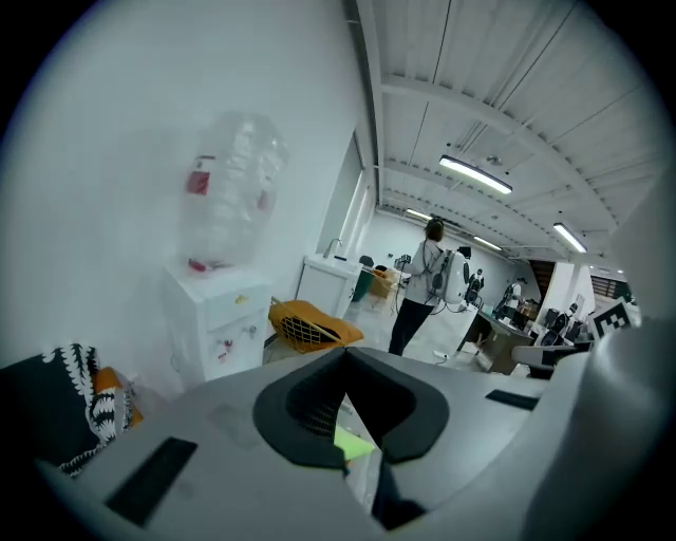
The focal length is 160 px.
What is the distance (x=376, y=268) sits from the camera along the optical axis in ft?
13.720

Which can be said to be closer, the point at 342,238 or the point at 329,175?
the point at 329,175

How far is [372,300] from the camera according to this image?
10.888 ft

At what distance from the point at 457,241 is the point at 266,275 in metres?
5.545

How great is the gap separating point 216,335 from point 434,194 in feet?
14.989

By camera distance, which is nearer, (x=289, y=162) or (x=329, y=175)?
(x=289, y=162)

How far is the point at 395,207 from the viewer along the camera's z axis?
14.620 ft

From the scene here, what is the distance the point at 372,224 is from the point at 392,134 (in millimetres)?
2707

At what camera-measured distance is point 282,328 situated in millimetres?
729

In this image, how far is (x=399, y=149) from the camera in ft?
7.620

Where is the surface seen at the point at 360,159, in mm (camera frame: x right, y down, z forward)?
(310, -1908, 2402)

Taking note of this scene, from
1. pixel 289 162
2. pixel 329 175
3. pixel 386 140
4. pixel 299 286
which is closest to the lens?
pixel 289 162

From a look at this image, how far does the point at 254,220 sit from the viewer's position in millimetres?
429

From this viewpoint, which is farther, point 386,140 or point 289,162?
point 386,140

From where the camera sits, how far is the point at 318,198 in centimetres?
124.8

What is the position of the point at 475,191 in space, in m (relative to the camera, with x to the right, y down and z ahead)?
(2.675, -1.583, 2.464)

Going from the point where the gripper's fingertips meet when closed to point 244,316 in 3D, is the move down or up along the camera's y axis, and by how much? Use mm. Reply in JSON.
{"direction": "down", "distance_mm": 95}

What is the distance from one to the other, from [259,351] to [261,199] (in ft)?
1.958

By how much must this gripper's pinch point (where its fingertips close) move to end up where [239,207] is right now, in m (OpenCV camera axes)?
(-0.284, -0.222, 0.258)

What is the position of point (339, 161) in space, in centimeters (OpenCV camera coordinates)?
(-2.8, -103.6, 134.1)

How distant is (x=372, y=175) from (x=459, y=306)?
352.0cm

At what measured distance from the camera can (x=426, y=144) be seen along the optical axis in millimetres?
1915

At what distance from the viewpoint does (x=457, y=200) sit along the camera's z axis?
315.9 centimetres

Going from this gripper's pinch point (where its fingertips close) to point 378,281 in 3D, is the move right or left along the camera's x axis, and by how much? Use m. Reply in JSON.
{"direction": "right", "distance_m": 0.840}

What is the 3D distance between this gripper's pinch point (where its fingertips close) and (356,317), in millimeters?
2332

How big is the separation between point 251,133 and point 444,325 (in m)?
3.985

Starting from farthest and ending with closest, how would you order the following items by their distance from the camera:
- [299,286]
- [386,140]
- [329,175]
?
1. [386,140]
2. [299,286]
3. [329,175]
